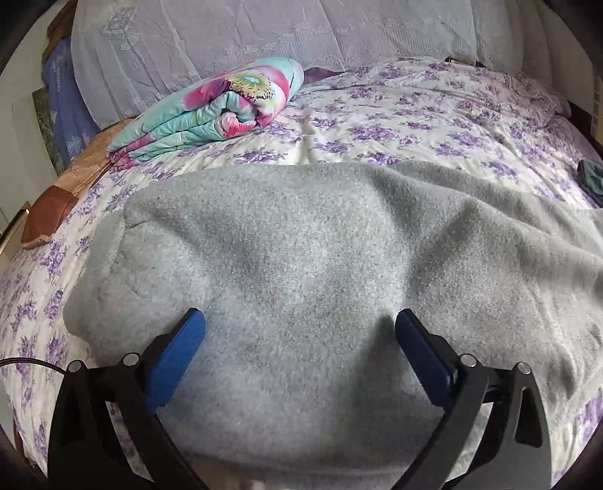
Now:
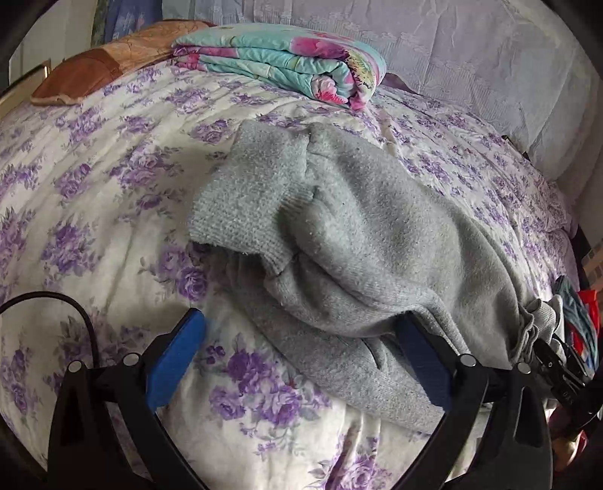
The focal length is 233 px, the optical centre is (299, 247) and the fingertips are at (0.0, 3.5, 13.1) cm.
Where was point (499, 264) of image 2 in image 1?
[463, 204]
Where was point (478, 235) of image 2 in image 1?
[408, 185]
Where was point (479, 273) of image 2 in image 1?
[431, 235]
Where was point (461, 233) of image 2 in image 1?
[382, 193]
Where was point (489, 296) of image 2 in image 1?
[465, 253]
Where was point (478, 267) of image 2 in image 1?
[427, 227]
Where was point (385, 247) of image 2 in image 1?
[237, 278]
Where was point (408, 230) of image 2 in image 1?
[251, 247]
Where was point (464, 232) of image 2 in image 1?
[385, 191]
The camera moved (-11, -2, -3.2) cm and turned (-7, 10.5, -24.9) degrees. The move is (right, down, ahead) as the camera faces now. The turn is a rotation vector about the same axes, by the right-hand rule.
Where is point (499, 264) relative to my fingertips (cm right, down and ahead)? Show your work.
Match in image 1: (463, 204)
Lens distortion: too large to triangulate
Estimated depth ≈ 16.6 cm
Right of the camera ≈ 19.8 cm
Down from the camera ≈ 1.7 cm
From the fingertips = (right, down, depth) - fingertips = (19.8, 1.7, 16.6) - (0.0, 3.5, 13.1) = (19.8, -1.8, 3.5) cm
Between the fingers? no
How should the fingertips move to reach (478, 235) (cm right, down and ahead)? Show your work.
Match in image 1: (408, 185)
Lens distortion: too large to triangulate
Estimated depth ≈ 17.5 cm
Right of the camera ≈ 17.2 cm
Down from the camera ≈ -1.2 cm
From the fingertips = (right, down, depth) - fingertips = (17.2, -1.2, 17.5) - (0.0, 3.5, 13.1) = (17.2, -4.7, 4.4) cm
Between the fingers? no
